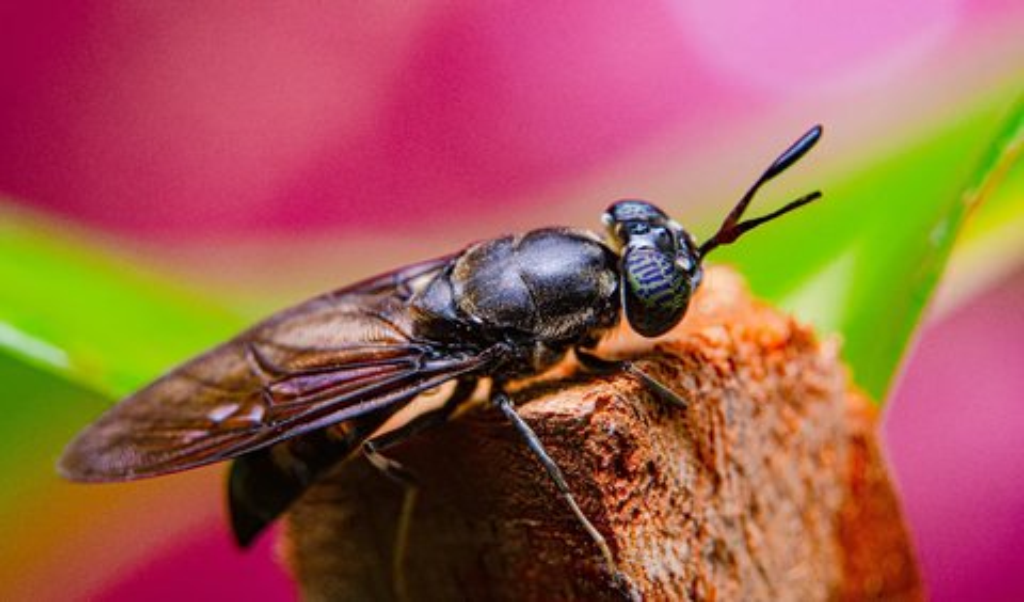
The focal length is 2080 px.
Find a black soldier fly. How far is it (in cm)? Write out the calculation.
Position in the image: (406, 357)
Edges: (73, 479), (816, 197)
Span in pixels = sqrt((816 - 73)^2 + (479 - 197)^2) = 795 px
Actual span ≈ 2.2 cm
Depth = focal length * actual span / span in pixels = 2080 * 2.2 / 795 = 5.8 cm
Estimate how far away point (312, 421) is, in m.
0.057
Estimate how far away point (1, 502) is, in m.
0.069
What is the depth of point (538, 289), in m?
0.055
